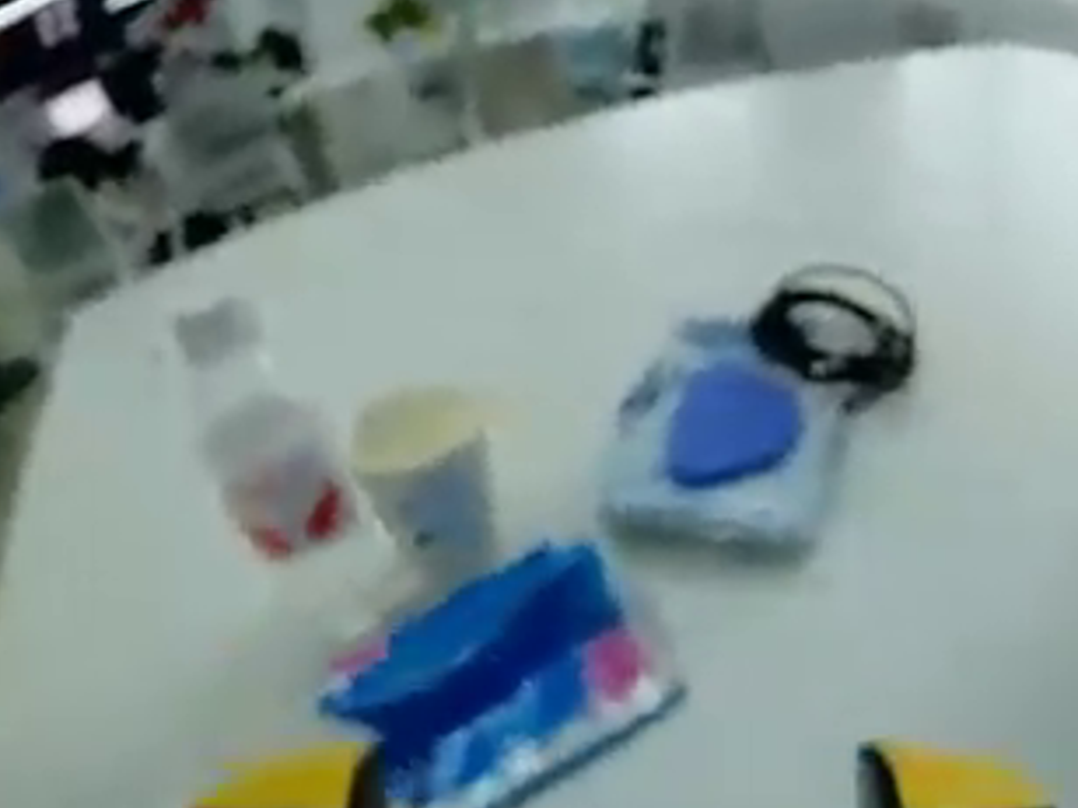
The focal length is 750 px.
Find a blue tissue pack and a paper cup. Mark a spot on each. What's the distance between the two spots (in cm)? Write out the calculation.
Blue tissue pack: at (726, 452), depth ~ 39.9 cm
Paper cup: at (421, 442), depth ~ 32.7 cm
Offset across the image ~ 14.7 cm
Depth offset = 39.9 - 32.7 = 7.2 cm
Straight-line distance = sqrt(offset across the image**2 + depth offset**2) = sqrt(14.7**2 + 7.2**2) = 16.4 cm
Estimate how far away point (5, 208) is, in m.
1.69
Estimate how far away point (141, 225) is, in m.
1.97
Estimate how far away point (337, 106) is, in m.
2.70
